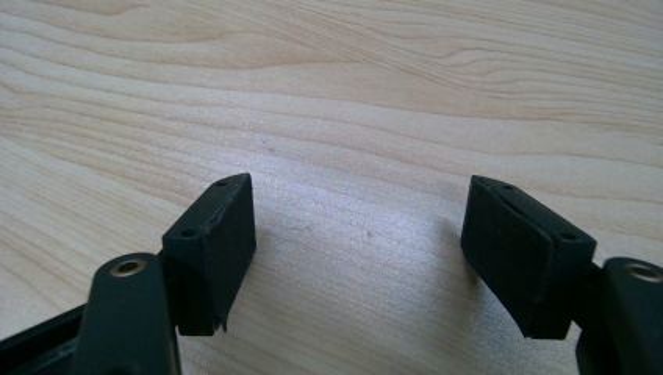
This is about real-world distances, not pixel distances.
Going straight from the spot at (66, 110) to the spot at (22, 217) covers 4.5cm.
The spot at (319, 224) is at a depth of 11.0cm.
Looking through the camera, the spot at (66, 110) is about 13.1cm away.
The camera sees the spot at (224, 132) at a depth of 12.7cm.
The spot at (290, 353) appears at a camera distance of 9.2cm.
